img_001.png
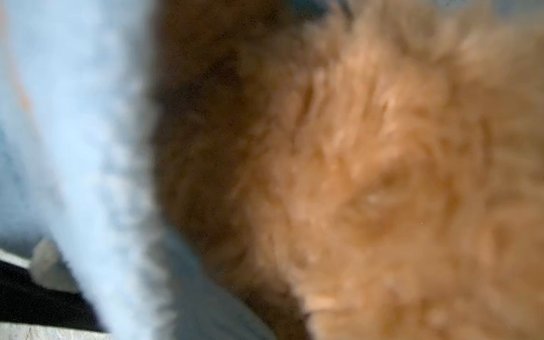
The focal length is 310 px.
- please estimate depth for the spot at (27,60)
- Approximately 62 mm
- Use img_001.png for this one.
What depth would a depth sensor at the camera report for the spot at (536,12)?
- Approximately 92 mm
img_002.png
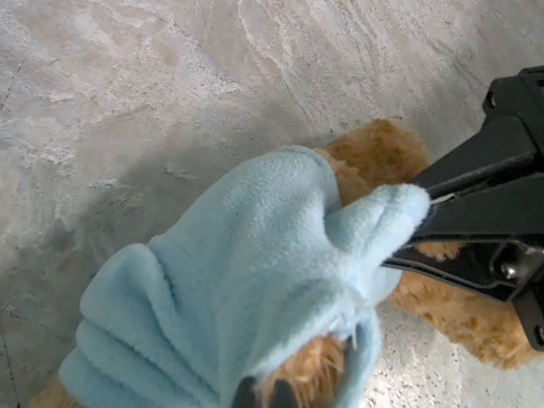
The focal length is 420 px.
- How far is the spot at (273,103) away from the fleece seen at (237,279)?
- Approximately 197 mm
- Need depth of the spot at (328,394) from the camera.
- Approximately 129 mm
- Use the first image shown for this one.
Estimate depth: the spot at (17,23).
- Approximately 63 mm
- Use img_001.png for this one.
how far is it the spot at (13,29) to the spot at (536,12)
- Approximately 133 mm
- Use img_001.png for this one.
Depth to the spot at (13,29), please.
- Approximately 63 mm
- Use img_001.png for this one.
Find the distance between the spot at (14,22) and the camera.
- Approximately 63 mm
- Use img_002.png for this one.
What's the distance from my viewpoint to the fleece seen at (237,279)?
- Approximately 150 mm
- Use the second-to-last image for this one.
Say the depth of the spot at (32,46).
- Approximately 61 mm
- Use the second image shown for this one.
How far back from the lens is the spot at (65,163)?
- Approximately 257 mm
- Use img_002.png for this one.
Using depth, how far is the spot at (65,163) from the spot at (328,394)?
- Approximately 209 mm
